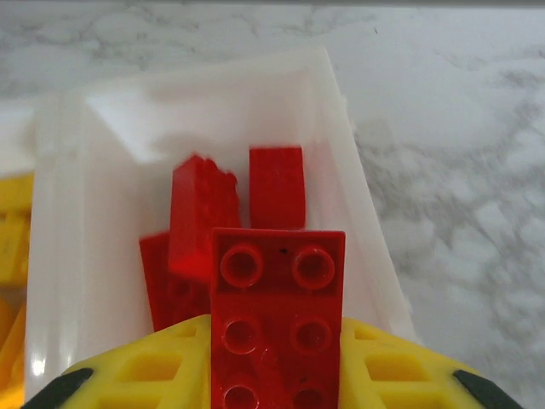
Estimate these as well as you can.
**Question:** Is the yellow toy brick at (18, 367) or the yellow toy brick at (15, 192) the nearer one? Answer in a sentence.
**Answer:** The yellow toy brick at (18, 367) is closer.

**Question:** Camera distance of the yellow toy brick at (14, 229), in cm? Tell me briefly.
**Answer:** Approximately 17.4 cm.

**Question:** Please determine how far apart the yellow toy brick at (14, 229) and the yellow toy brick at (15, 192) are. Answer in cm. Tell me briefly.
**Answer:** Close to 2.1 cm.

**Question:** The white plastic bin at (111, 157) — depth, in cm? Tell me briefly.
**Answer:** Roughly 15.9 cm.

